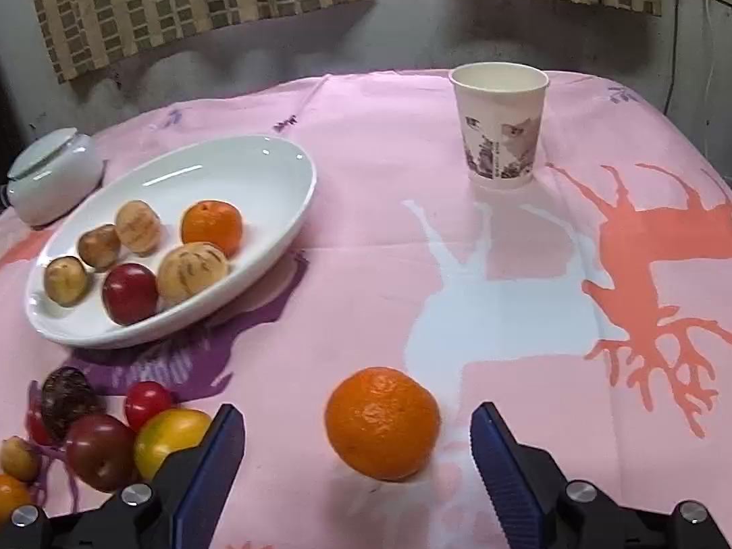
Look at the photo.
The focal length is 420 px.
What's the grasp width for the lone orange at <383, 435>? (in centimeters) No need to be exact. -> 5 cm
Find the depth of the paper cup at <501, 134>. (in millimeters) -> 255 mm
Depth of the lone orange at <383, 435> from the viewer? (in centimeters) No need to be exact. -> 14 cm
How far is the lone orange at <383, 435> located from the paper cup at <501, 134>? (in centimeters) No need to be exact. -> 22 cm
